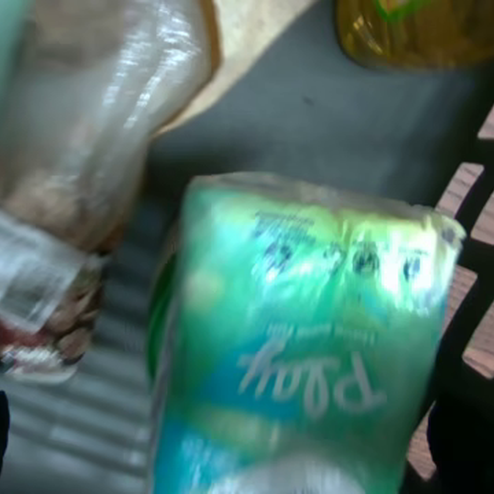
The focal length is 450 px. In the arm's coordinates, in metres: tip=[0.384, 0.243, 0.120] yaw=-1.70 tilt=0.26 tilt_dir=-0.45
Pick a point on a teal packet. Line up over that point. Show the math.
Teal packet: at (308, 294)
Going straight down, the gripper lands at: (208, 405)
Offset right in the picture ~ 0.015 m
Offset up in the picture ~ 0.029 m
Picture right, in the arm's axes = (cos(yaw), sin(yaw)) = (cos(-1.70), sin(-1.70)) = (-0.129, -0.992)
Picture up, in the arm's axes = (-sin(yaw), cos(yaw)) = (0.992, -0.129)
Move = offset right * picture right + offset up * picture up = 0.015 * (-0.129, -0.992) + 0.029 * (0.992, -0.129) = (0.027, -0.019) m
Target = tip + move = (0.384, 0.243) + (0.027, -0.019) = (0.411, 0.224) m
Distance to move = sqrt(0.027**2 + (-0.019)**2) = 0.033 m
Lined up already (within 0.02 m)? 0.033 >= 0.02, so no
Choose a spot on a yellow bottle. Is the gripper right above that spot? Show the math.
Yellow bottle: at (408, 33)
Going straight down, the gripper lands at: (208, 405)
Offset right in the picture ~ 0.069 m
Offset up in the picture ~ 0.092 m
Picture right, in the arm's axes = (cos(yaw), sin(yaw)) = (cos(-1.70), sin(-1.70)) = (-0.129, -0.992)
Picture up, in the arm's axes = (-sin(yaw), cos(yaw)) = (0.992, -0.129)
Move = offset right * picture right + offset up * picture up = 0.069 * (-0.129, -0.992) + 0.092 * (0.992, -0.129) = (0.082, -0.080) m
Target = tip + move = (0.384, 0.243) + (0.082, -0.080) = (0.466, 0.163) m
Distance to move = sqrt(0.082**2 + (-0.080)**2) = 0.115 m
Lined up (within 0.02 m)? 0.115 >= 0.02, so no
